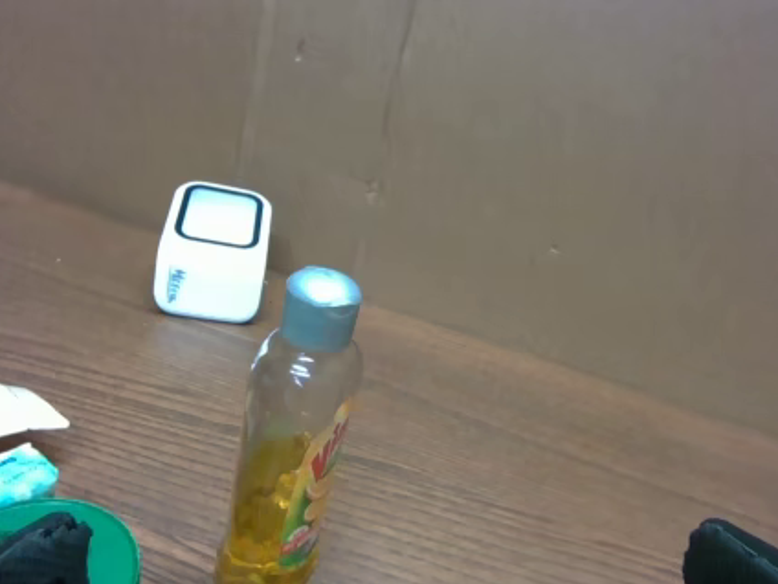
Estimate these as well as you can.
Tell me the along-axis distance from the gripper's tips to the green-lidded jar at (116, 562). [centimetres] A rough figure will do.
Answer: Approximately 7 cm.
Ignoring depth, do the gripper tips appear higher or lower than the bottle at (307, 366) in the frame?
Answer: The gripper tips are lower in the frame.
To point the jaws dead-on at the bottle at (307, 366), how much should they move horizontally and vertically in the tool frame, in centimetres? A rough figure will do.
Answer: The alignment correction needed for the bottle at (307, 366) in the end effector's frame is 4 cm to the left and 4 cm down.
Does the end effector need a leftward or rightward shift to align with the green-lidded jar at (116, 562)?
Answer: The answer is left.
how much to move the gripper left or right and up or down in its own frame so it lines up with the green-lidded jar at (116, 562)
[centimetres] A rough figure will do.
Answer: It's 9 cm to the left and 8 cm down.
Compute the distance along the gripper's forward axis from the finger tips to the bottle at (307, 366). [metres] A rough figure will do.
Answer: Estimated 0.14 m.
